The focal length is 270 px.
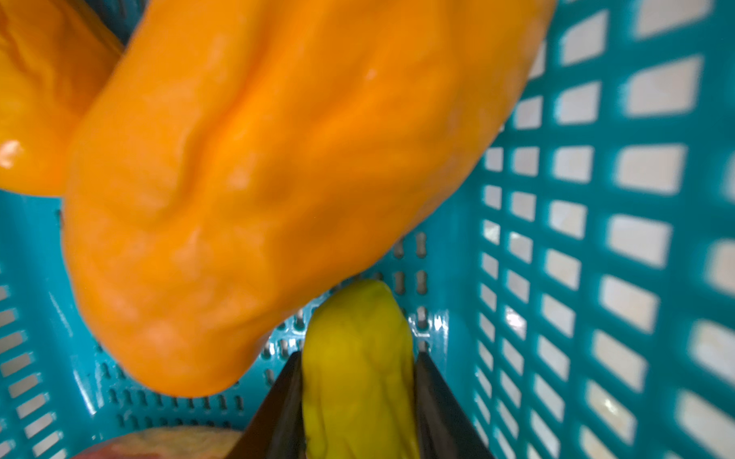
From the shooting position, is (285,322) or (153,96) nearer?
(153,96)

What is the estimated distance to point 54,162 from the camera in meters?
0.070

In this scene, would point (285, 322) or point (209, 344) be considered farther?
point (285, 322)

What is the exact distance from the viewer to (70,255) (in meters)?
0.063

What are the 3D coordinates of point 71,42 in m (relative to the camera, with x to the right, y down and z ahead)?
(-0.074, -0.044, 0.065)

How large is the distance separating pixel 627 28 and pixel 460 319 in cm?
10.0

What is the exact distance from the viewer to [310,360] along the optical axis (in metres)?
0.078

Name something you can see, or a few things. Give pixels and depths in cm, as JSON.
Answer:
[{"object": "yellow mango", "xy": [357, 363], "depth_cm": 7.5}]

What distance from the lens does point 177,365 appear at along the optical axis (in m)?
0.070

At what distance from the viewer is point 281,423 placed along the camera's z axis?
73 mm

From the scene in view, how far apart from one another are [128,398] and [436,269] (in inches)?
6.82

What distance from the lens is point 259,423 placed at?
7.0 cm

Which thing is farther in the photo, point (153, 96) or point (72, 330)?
point (72, 330)

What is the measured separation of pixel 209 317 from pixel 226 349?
0.041ft

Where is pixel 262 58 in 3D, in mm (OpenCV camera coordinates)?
(-18, -27, 44)

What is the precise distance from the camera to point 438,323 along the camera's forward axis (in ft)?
0.394

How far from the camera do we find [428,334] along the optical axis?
122 millimetres
